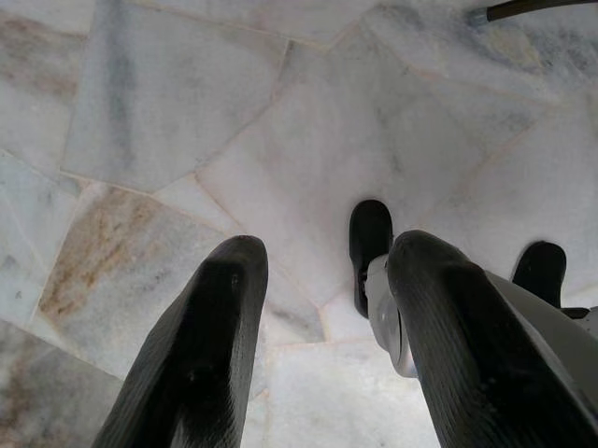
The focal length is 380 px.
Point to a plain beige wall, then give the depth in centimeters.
There isn't a plain beige wall in this view.

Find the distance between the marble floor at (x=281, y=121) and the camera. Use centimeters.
About 65.3 cm.

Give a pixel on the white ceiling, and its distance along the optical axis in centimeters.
No white ceiling in view, so I can't say.

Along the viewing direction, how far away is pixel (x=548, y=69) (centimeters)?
About 62.7 cm.

